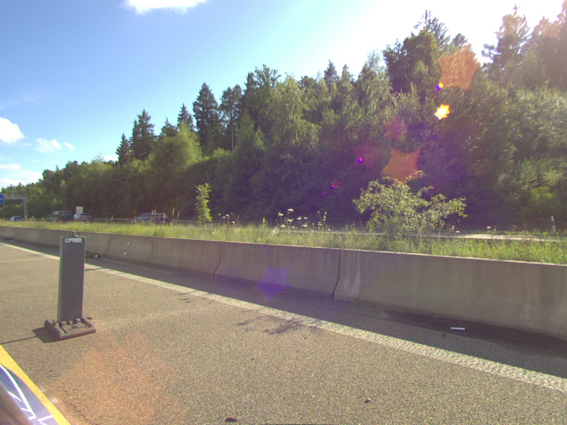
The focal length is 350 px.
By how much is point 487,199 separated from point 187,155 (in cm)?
4036

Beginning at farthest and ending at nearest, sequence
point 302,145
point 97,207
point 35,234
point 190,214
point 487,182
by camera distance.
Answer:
point 97,207, point 190,214, point 302,145, point 487,182, point 35,234

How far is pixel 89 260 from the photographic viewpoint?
12176 mm

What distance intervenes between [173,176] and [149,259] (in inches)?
1712

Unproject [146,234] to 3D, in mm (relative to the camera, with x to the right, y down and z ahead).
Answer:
(-4468, 700, 11782)

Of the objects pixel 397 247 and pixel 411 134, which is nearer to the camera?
pixel 397 247

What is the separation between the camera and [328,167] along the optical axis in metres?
31.6

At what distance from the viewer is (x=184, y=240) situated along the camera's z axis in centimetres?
969

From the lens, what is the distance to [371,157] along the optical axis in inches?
1128

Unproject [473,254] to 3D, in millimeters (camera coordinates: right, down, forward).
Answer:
(2599, 563, 4732)

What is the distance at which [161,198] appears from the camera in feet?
172

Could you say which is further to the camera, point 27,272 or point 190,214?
point 190,214

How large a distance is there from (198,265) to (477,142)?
2510cm

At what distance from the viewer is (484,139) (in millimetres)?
25840

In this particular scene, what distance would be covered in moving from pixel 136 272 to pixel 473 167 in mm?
23615

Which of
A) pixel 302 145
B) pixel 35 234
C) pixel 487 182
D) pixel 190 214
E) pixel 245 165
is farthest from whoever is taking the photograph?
pixel 190 214

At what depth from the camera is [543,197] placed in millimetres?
21626

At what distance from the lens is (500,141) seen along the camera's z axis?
2425 cm

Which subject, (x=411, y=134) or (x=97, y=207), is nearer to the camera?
(x=411, y=134)

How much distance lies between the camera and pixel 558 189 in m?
22.5

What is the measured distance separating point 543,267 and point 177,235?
8.75 metres

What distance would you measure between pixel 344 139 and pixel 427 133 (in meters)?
6.58

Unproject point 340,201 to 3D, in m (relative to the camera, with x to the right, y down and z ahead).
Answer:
(5.39, -0.99, 33.42)
